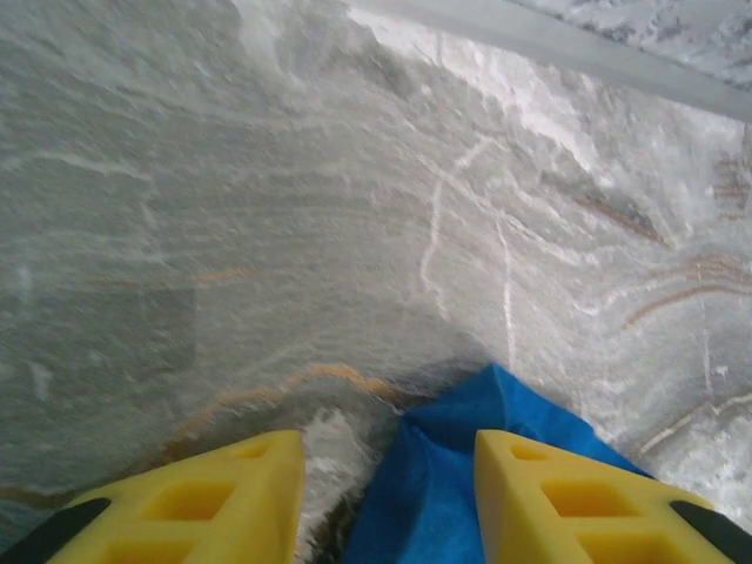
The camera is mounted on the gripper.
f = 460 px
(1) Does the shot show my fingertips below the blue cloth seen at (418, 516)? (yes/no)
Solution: no
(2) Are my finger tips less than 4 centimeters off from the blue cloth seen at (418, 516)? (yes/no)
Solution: yes
